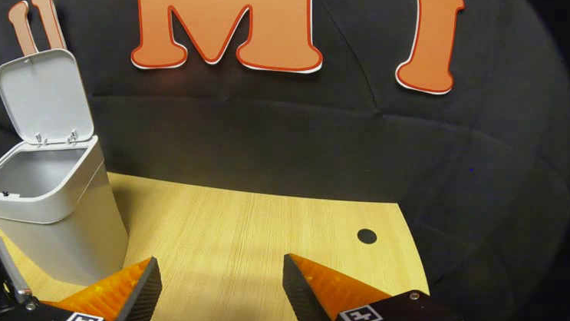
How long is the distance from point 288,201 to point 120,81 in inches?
21.36

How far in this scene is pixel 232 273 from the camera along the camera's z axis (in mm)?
464

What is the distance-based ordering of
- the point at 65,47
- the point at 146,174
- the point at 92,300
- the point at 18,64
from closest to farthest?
1. the point at 92,300
2. the point at 18,64
3. the point at 65,47
4. the point at 146,174

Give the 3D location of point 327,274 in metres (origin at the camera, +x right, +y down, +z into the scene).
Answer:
(0.027, 0.069, 0.121)

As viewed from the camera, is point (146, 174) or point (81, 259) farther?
point (146, 174)

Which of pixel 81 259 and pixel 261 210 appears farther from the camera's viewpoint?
pixel 261 210

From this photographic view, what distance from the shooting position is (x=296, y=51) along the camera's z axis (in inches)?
15.23

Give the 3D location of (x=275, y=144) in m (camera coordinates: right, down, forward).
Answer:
(-0.021, -0.039, 0.541)

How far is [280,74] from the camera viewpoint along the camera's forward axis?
42.0 centimetres

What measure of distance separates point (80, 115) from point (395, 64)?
0.58 meters

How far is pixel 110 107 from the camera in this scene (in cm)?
44.9

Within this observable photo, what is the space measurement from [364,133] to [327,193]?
229 mm

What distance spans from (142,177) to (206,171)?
0.22 m

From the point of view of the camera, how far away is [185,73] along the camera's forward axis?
0.41 meters

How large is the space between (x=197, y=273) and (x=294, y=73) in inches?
19.11

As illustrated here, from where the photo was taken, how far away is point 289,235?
58.0cm

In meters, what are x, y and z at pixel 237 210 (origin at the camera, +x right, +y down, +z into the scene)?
(-0.120, 0.147, 0.626)

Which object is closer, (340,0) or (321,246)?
(340,0)

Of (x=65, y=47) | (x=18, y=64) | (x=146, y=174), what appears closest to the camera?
(x=18, y=64)

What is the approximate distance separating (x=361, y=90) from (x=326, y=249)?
1.314 feet

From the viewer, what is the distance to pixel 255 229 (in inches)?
22.79

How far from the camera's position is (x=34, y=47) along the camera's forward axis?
313 millimetres

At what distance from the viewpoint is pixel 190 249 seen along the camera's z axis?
49.5 centimetres
